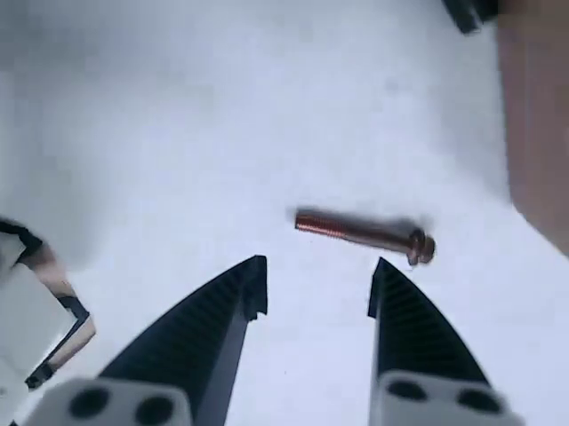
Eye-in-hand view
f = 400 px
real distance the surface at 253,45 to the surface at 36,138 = 11.5 centimetres
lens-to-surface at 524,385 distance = 25.9 centimetres
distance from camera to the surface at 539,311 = 23.6 centimetres
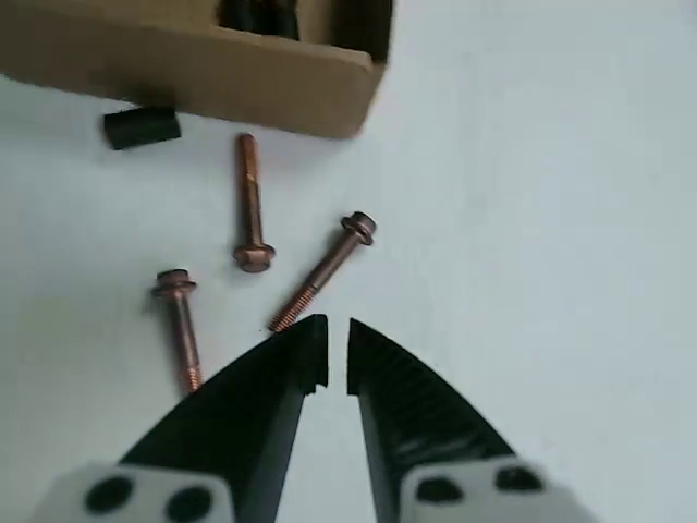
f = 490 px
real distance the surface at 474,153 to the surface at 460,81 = 4.6 centimetres
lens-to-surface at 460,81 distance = 28.9 centimetres
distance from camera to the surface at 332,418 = 22.8 centimetres
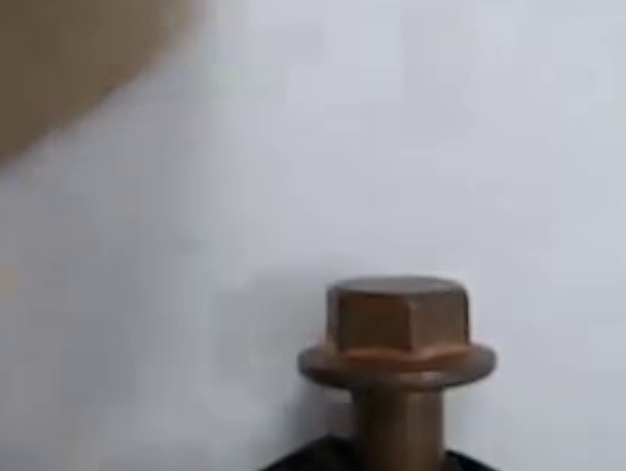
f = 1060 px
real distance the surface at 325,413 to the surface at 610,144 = 5.1 centimetres
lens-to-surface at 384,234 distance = 13.7 centimetres
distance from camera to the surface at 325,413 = 13.7 centimetres
